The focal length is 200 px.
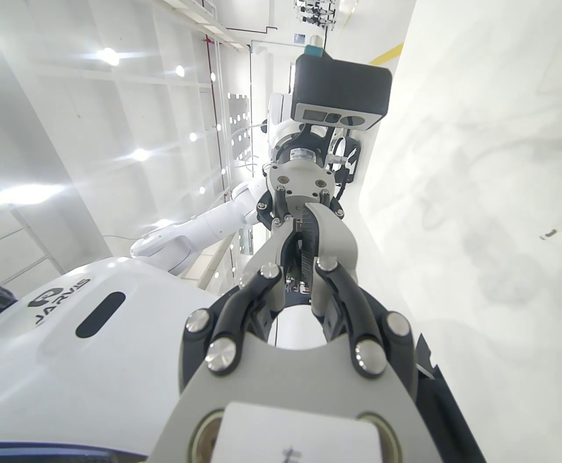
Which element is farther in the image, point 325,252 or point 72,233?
point 72,233

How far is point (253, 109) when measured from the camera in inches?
266.22

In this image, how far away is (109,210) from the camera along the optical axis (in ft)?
13.146

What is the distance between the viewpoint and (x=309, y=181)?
0.204m

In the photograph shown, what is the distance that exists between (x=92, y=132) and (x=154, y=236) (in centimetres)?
483.4

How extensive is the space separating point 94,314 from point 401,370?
0.416 m

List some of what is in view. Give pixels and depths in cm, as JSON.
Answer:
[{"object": "toothed strap", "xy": [307, 245], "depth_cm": 11.7}]

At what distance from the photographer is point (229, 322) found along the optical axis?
0.067 meters

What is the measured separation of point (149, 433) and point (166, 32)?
6.942 meters

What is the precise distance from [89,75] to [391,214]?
5.408m

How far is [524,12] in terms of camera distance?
0.197 metres

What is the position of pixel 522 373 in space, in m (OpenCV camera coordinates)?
(0.189, 0.132, 0.162)

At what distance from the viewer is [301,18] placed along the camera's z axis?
511.9cm

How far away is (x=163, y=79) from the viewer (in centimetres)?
470.3

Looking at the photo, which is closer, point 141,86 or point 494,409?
point 494,409

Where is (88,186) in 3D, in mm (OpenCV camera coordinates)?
(-3861, -564, 3612)

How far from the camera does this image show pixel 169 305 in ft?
1.143

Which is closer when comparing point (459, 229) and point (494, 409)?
point (494, 409)
